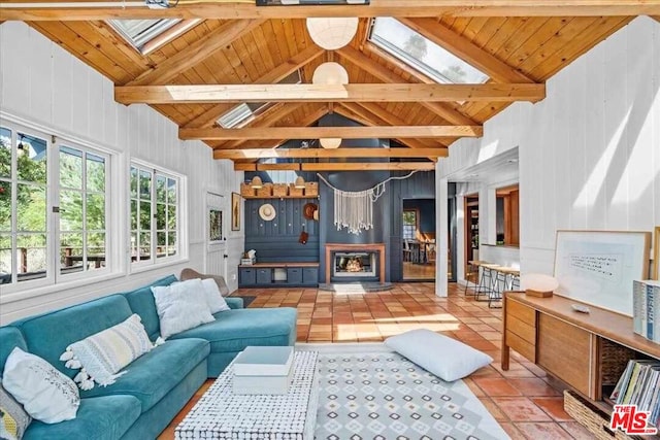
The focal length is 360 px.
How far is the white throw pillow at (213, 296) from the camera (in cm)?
382.4
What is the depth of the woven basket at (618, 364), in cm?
226.6
